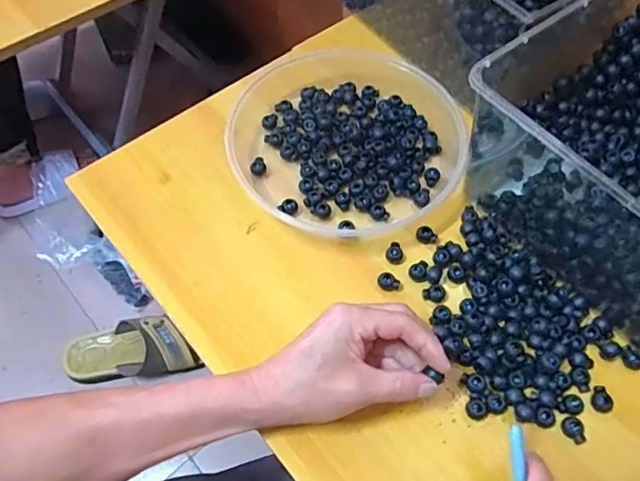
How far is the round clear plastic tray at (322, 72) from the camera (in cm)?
51.6
